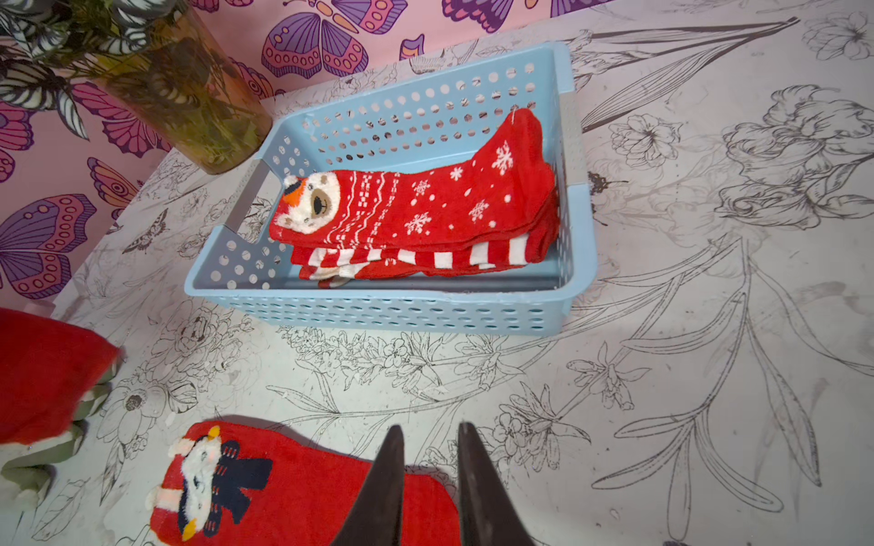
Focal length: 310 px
Picture-wise, does getting the blue basket at (417, 126) to the snowflake sock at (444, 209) require moving it down or up?
Down
Say left or right: where is the blue basket at (417, 126) relative to the gripper in the picture?
Left
